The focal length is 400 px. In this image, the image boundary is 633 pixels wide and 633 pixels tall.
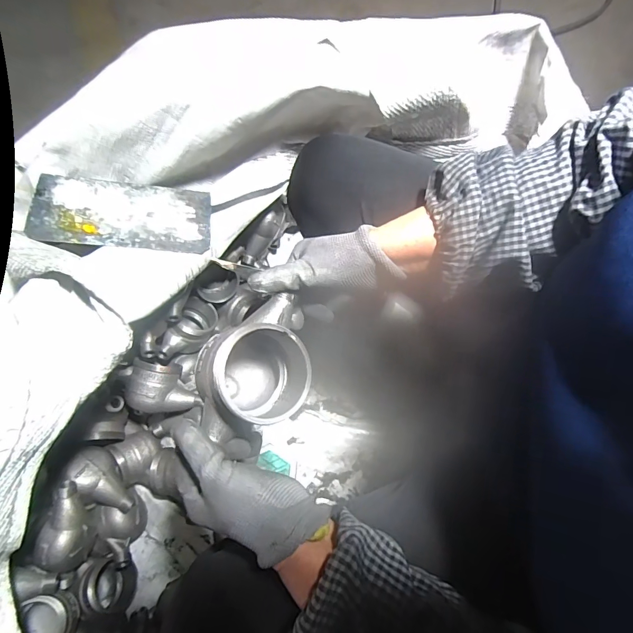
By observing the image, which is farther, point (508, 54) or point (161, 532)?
point (161, 532)

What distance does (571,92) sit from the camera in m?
0.529

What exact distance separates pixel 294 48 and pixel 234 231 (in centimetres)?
34.6

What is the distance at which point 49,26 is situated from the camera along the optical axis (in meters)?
1.116

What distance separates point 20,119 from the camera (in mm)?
1092

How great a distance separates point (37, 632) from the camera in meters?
0.547

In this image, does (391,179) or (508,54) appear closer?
(391,179)

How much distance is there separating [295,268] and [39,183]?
0.441 metres

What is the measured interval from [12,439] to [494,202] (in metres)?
0.474

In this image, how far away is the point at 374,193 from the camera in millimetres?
373

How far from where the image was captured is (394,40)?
566 mm

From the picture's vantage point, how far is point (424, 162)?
1.267ft

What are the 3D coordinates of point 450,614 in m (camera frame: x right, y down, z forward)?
(0.084, 0.187, 0.252)

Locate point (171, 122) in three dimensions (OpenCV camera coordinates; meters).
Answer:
(-0.192, -0.257, 0.533)

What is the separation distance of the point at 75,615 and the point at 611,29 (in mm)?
1614

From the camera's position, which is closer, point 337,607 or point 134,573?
point 337,607

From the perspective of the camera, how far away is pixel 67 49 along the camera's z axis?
45.83 inches

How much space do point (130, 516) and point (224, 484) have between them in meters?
0.468

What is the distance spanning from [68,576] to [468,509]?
0.583 m

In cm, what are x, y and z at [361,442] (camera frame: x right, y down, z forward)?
(7.8, 21.9, 69.8)

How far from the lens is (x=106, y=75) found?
0.654 meters

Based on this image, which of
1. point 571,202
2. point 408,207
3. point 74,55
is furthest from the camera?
point 74,55

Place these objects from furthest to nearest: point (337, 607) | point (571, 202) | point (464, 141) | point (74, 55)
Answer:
1. point (74, 55)
2. point (464, 141)
3. point (571, 202)
4. point (337, 607)
